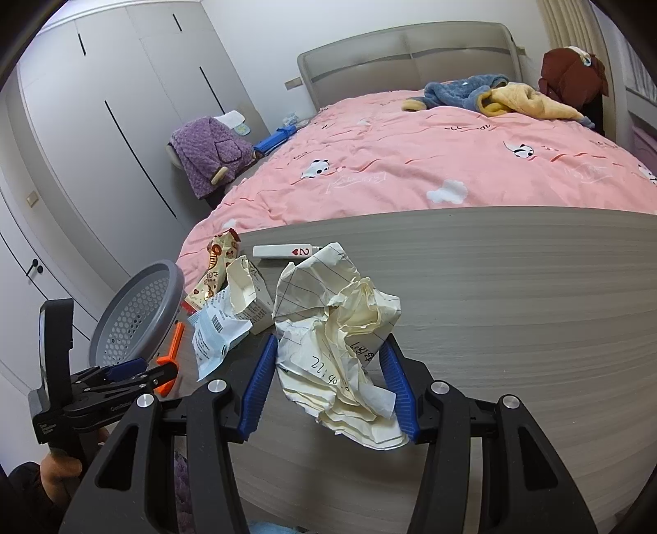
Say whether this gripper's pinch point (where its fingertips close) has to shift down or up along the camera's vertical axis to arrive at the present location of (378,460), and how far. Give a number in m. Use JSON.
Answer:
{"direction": "down", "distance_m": 0.077}

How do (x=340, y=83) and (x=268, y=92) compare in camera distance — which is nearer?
(x=340, y=83)

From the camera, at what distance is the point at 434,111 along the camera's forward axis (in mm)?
787

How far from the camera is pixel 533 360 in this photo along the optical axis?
0.121 m

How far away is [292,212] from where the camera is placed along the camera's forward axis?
22.14 inches

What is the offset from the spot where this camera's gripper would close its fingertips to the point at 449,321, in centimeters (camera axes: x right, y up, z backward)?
(8.8, 0.2, -4.1)

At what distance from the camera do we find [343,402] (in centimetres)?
9.5

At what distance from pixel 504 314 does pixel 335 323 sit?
0.135 m

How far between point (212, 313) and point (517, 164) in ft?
1.905

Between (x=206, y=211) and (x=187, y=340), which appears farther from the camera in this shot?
(x=206, y=211)

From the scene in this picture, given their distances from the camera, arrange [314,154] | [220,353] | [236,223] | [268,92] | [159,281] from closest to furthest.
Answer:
1. [220,353]
2. [159,281]
3. [236,223]
4. [314,154]
5. [268,92]

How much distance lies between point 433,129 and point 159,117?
5.604ft

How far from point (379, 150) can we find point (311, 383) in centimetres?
65.4

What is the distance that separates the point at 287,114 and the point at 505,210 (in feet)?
8.423

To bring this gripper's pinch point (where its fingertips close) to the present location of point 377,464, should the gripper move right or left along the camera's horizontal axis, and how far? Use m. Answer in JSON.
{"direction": "right", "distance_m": 0.029}

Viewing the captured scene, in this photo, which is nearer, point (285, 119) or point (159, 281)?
point (159, 281)

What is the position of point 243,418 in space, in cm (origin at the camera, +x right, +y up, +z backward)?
(-2.6, -4.4, -6.5)

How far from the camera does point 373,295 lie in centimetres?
11.3

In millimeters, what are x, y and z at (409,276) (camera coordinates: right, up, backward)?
(70, -1, -214)

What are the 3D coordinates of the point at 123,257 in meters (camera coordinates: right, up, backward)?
(-1.153, 0.099, -1.065)

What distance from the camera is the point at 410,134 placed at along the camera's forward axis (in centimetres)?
64.4

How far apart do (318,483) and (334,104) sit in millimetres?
2140

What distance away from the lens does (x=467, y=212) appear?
0.784ft

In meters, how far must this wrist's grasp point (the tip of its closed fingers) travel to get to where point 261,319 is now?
0.104

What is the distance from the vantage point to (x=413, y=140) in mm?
600

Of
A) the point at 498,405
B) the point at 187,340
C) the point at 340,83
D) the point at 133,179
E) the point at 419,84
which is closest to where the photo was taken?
the point at 498,405

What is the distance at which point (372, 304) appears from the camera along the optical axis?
11.0 centimetres
